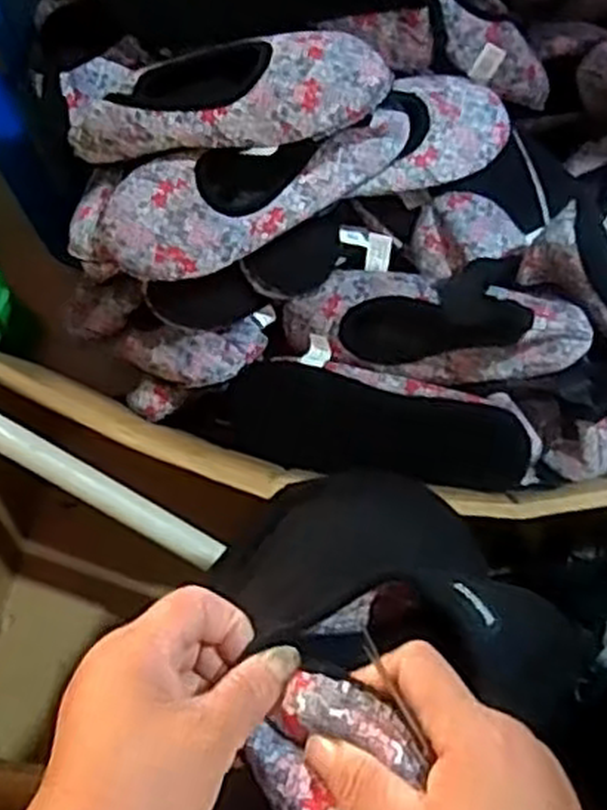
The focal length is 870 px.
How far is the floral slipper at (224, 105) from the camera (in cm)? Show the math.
Edges: (67, 118), (393, 75)
Real size across the line of sight ~ 25.1 cm
Size in the image = sqrt((393 - 67)**2 + (118 - 75)**2) = 329 px
Depth = focal length * real size / size in the image = 870 * 25.1 / 329 = 66.4 cm
